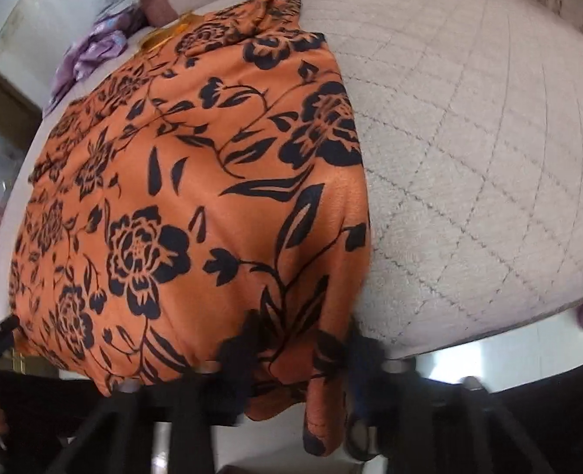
Query: What is the distance between the camera and the point at <251, 139> (cm)?
Result: It's 15.7 cm away.
Query: What's the as-the-crow-flies distance from the point at <152, 270> to the point at <362, 94> (cm)?
Result: 17.3 cm or so.
Query: In this picture, how far from the camera is the point at <372, 278> (cm)?
Result: The camera is 11.7 cm from the point at <372, 278>.
Query: What is the depth value of the point at <246, 331> (cm)?
Result: Roughly 10.4 cm from the viewpoint.
Query: Distance of the point at <152, 270> from the lens (cm)?
Result: The camera is 14.1 cm from the point at <152, 270>.
Query: Compare the depth of the point at <362, 94> and the point at <515, 304>; which is closer to the camera?
Result: Looks like the point at <515, 304>.
Query: Can you tell how far the point at <206, 310> is from the camera (cm)?
Result: Roughly 12.6 cm.
